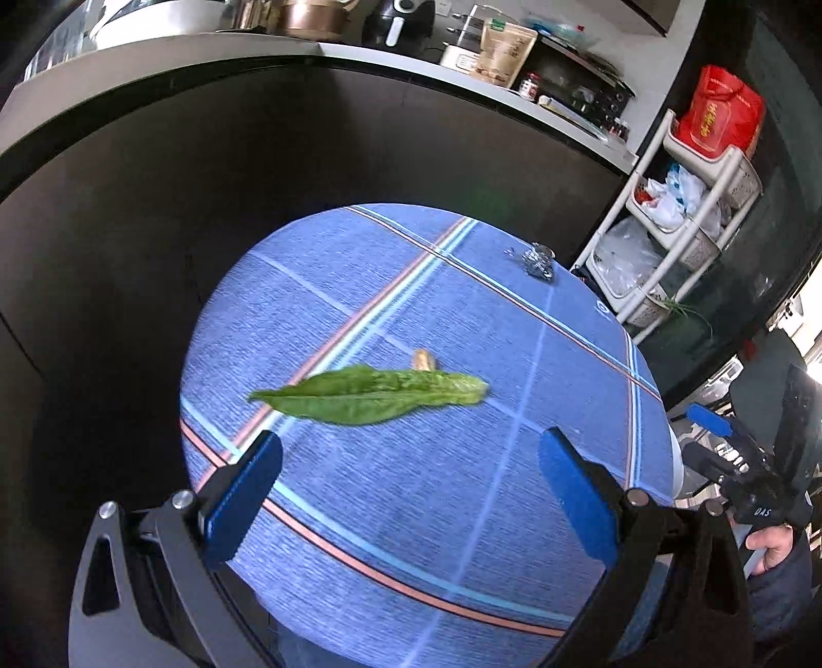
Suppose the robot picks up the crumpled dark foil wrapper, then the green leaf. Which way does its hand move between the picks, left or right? left
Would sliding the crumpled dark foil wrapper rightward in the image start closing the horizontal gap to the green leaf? no
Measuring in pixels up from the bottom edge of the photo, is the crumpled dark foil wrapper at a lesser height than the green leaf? no
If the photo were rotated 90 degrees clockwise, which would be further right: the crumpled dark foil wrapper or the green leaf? the crumpled dark foil wrapper
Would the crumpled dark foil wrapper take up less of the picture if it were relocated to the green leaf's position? no
